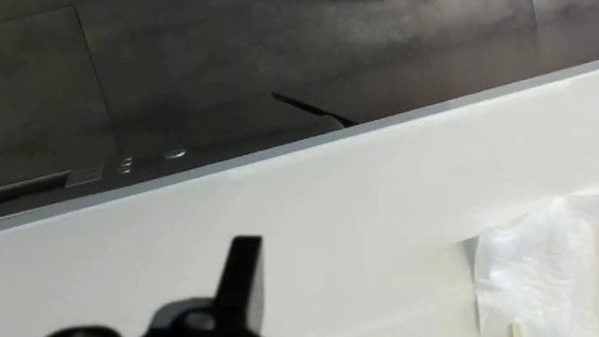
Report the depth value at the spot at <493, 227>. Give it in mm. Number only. 494
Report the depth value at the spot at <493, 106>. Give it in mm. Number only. 487
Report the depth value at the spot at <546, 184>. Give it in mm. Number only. 505
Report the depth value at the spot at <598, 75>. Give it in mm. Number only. 498
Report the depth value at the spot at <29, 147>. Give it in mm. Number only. 1243
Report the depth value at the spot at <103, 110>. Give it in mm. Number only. 1255
